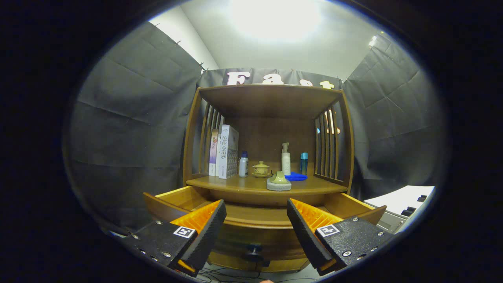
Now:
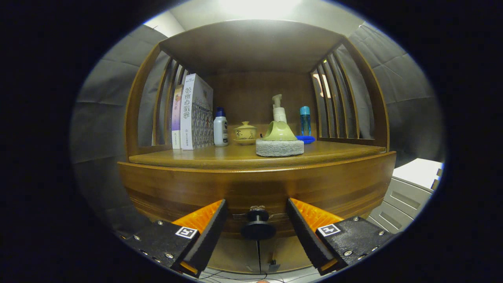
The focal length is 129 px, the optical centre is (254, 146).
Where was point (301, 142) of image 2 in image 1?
[290, 184]
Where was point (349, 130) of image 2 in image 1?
[331, 171]
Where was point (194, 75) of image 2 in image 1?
[228, 126]
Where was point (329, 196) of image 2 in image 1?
hidden
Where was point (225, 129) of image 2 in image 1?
[247, 166]
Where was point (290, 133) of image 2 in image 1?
[284, 180]
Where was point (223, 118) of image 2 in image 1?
[246, 159]
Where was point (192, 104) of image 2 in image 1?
[227, 149]
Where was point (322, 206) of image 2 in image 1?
hidden
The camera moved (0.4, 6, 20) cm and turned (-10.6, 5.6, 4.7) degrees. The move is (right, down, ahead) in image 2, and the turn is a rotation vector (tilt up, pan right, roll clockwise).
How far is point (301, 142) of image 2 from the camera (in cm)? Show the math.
In image 1: (290, 184)
Lens distortion: too large to triangulate
Estimated depth ≈ 18.6 cm
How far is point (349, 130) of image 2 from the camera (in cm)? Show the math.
In image 1: (331, 171)
Lens distortion: too large to triangulate
Estimated depth ≈ 29.9 cm
